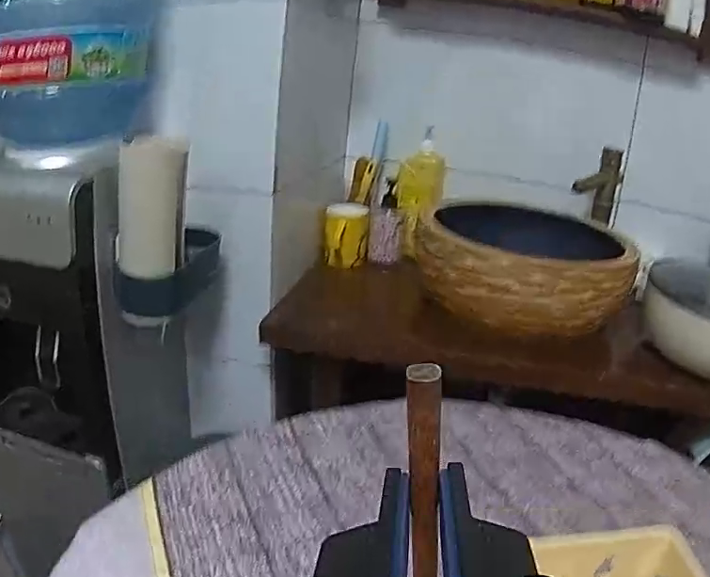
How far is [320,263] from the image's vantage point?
1.140 meters

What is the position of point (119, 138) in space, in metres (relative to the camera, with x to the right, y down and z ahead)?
(-0.347, -0.221, 0.777)

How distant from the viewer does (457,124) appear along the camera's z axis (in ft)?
3.807

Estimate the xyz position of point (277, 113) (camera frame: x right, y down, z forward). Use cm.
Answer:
(-11.9, -26.2, 83.3)

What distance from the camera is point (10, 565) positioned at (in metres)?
0.920

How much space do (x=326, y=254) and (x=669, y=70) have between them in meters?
0.807

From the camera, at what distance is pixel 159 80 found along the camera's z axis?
2.795 feet

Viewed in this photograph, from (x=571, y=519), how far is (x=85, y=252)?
641 mm

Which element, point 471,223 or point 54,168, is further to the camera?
point 471,223

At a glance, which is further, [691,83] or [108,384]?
[691,83]

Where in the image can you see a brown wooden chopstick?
(421, 455)

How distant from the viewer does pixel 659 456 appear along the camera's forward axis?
604 millimetres

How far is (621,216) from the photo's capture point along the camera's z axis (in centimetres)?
113.6

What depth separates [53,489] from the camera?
81.9 cm

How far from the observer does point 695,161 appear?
3.453ft

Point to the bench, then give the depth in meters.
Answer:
[271,503], 0.514 meters

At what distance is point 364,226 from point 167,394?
486 mm

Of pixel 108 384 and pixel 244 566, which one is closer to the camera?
pixel 244 566

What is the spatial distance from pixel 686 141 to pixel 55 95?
3.786ft
